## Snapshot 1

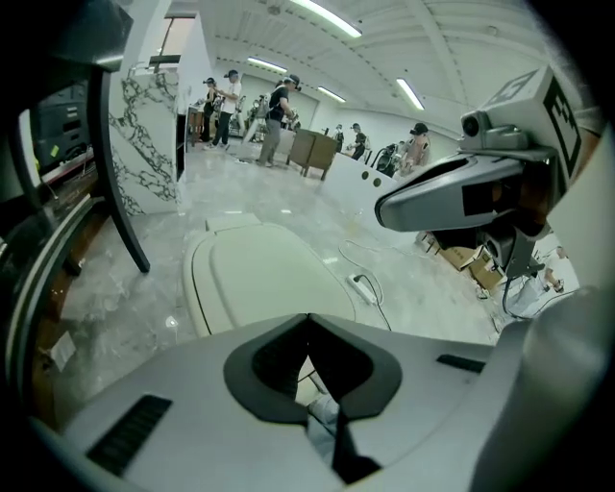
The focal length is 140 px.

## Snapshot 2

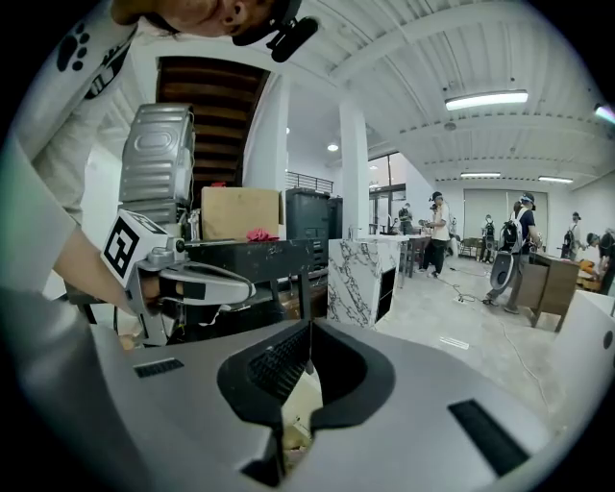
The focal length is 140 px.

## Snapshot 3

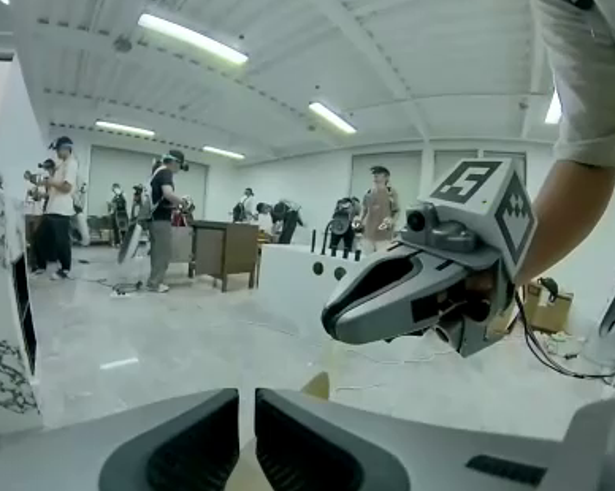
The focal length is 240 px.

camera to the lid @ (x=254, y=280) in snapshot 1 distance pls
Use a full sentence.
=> The lid @ (x=254, y=280) in snapshot 1 appears at a camera distance of 0.19 meters.
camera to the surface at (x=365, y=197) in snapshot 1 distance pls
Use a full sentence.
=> Measured from the camera, the surface at (x=365, y=197) in snapshot 1 is 1.73 meters away.
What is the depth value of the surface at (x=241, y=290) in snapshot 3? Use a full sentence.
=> The surface at (x=241, y=290) in snapshot 3 has a depth from the camera of 2.72 meters.
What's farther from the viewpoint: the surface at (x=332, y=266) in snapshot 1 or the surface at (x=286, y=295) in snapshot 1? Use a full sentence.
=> Of the surface at (x=332, y=266) in snapshot 1 and the surface at (x=286, y=295) in snapshot 1, the one farther from the camera is the surface at (x=332, y=266) in snapshot 1.
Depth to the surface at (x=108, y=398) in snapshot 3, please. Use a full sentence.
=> The z-distance from the camera to the surface at (x=108, y=398) in snapshot 3 is 0.66 meters.
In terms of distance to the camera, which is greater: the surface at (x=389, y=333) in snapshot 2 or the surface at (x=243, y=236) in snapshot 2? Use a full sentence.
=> Of the surface at (x=389, y=333) in snapshot 2 and the surface at (x=243, y=236) in snapshot 2, the more distant from the viewpoint is the surface at (x=389, y=333) in snapshot 2.
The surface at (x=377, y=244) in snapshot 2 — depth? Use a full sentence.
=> The camera's distance to the surface at (x=377, y=244) in snapshot 2 comes out to 0.90 meters.
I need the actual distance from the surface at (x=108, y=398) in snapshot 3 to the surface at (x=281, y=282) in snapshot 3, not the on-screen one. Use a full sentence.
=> The surface at (x=108, y=398) in snapshot 3 and the surface at (x=281, y=282) in snapshot 3 sit about 1.70 meters from each other.
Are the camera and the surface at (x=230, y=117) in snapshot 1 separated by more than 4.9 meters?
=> no
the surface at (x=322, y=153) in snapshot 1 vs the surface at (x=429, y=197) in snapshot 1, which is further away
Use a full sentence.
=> Between the surface at (x=322, y=153) in snapshot 1 and the surface at (x=429, y=197) in snapshot 1, the object deeper in the scene is the surface at (x=322, y=153) in snapshot 1.
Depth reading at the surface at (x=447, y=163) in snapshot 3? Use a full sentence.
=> The camera's distance to the surface at (x=447, y=163) in snapshot 3 comes out to 4.77 meters.
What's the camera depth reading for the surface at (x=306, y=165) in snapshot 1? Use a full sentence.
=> The depth of the surface at (x=306, y=165) in snapshot 1 is 2.39 meters.
